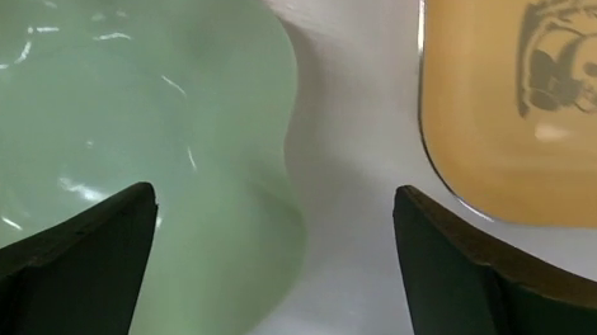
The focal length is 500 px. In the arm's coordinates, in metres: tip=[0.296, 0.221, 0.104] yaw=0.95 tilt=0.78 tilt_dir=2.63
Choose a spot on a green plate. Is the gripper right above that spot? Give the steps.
Green plate: pixel (65, 59)
Where the gripper would land: (301, 156)
Gap right in the picture: about -0.113 m
Gap up in the picture: about 0.046 m
Picture right, in the arm's axes = (cos(yaw), sin(yaw)) = (cos(0.95), sin(0.95)) = (0.582, 0.813)
Picture up, in the arm's axes = (-sin(yaw), cos(yaw)) = (-0.813, 0.582)
Move = gap right * picture right + gap up * picture up = -0.113 * (0.582, 0.813) + 0.046 * (-0.813, 0.582) = (-0.103, -0.065) m
New position = tip + move = (0.296, 0.221) + (-0.103, -0.065) = (0.193, 0.156) m
Length of the move = sqrt((-0.103)^2 + (-0.065)^2) = 0.122 m
Lined up (within 0.02 m)? 0.122 >= 0.02, so no
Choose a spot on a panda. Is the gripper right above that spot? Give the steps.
Panda: pixel (576, 69)
Where the gripper would land: (301, 156)
Gap right in the picture: about 0.120 m
Gap up in the picture: about 0.040 m
Picture right, in the arm's axes = (cos(yaw), sin(yaw)) = (cos(0.95), sin(0.95)) = (0.582, 0.813)
Picture up, in the arm's axes = (-sin(yaw), cos(yaw)) = (-0.813, 0.582)
Move = gap right * picture right + gap up * picture up = 0.120 * (0.582, 0.813) + 0.040 * (-0.813, 0.582) = (0.037, 0.121) m
New position = tip + move = (0.296, 0.221) + (0.037, 0.121) = (0.333, 0.342) m
Length of the move = sqrt(0.037^2 + 0.121^2) = 0.127 m
Lined up (within 0.02 m)? 0.127 >= 0.02, so no
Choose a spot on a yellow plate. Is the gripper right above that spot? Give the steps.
Yellow plate: pixel (553, 111)
Where the gripper would land: (301, 156)
Gap right in the picture: about 0.111 m
Gap up in the picture: about 0.022 m
Picture right, in the arm's axes = (cos(yaw), sin(yaw)) = (cos(0.95), sin(0.95)) = (0.582, 0.813)
Picture up, in the arm's axes = (-sin(yaw), cos(yaw)) = (-0.813, 0.582)
Move = gap right * picture right + gap up * picture up = 0.111 * (0.582, 0.813) + 0.022 * (-0.813, 0.582) = (0.047, 0.103) m
New position = tip + move = (0.296, 0.221) + (0.047, 0.103) = (0.343, 0.324) m
Length of the move = sqrt(0.047^2 + 0.103^2) = 0.113 m
Lined up (within 0.02 m)? 0.113 >= 0.02, so no
